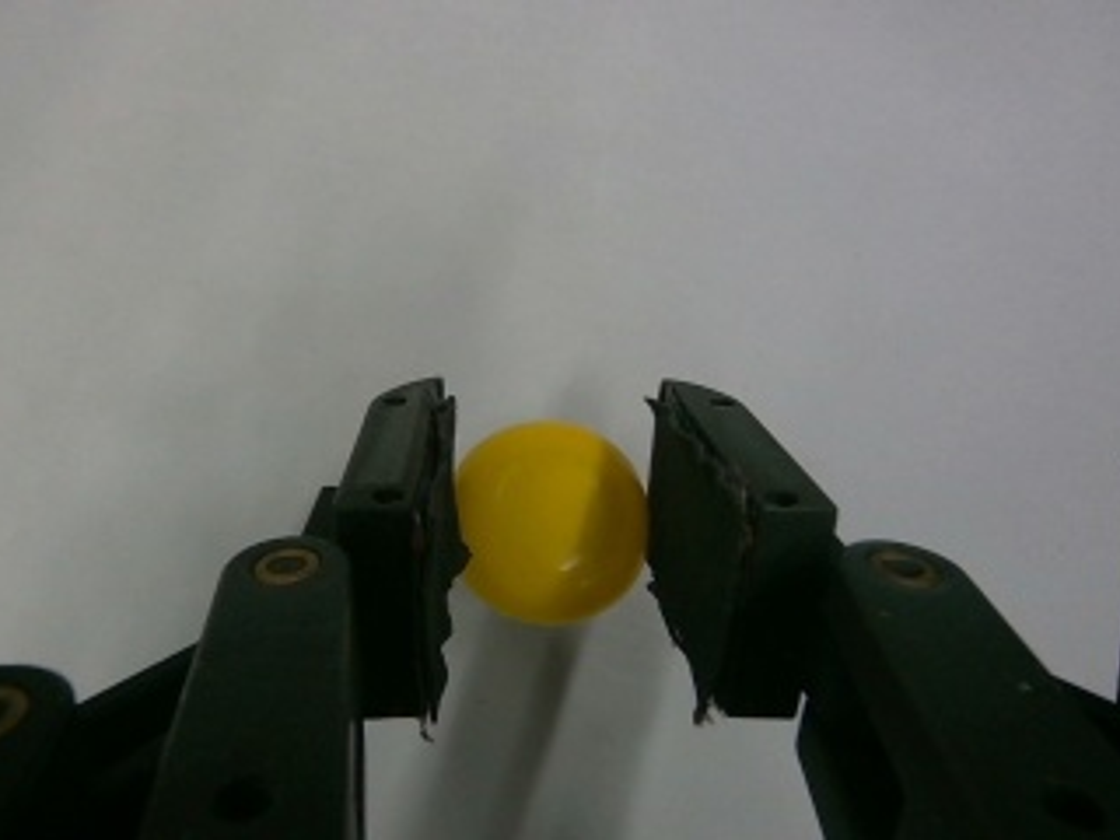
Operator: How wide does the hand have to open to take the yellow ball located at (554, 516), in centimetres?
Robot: Around 2.2 centimetres, I'd say.
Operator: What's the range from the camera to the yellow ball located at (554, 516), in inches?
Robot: The yellow ball located at (554, 516) sits about 3.5 inches away.
